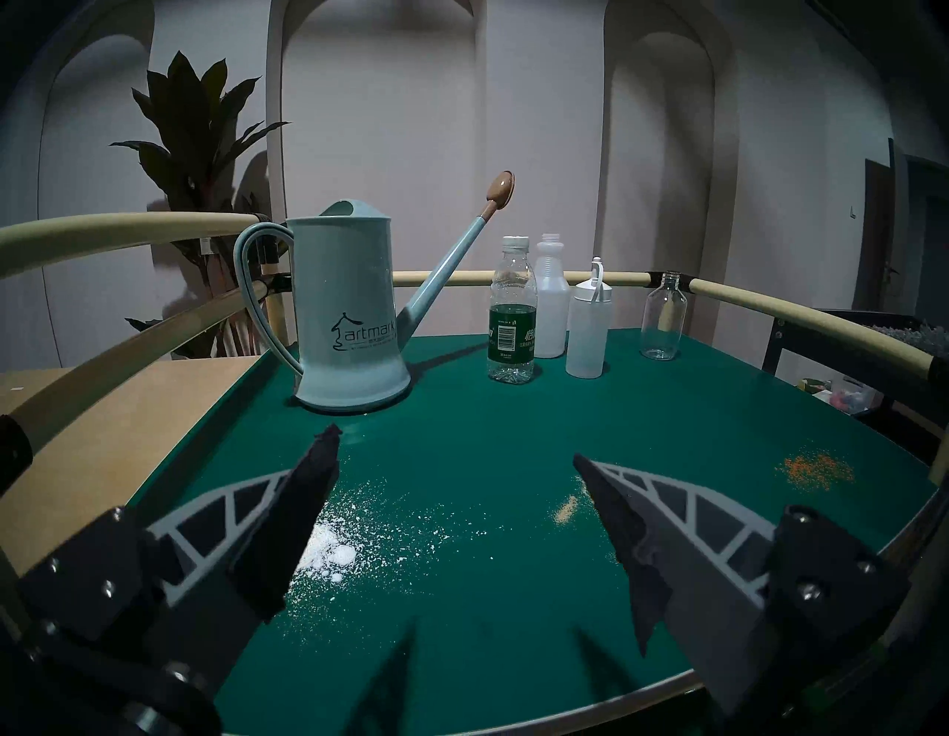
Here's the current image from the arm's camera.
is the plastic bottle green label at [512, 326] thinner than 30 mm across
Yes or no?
No
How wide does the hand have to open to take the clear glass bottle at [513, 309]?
59 mm
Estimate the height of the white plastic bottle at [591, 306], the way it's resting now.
139 mm
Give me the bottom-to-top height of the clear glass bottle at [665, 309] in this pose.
130 mm
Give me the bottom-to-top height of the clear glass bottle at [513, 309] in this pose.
169 mm
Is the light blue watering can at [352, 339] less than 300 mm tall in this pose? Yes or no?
Yes
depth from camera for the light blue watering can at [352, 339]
377 mm
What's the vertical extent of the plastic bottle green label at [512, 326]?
99 mm
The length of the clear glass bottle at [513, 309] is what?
185 mm
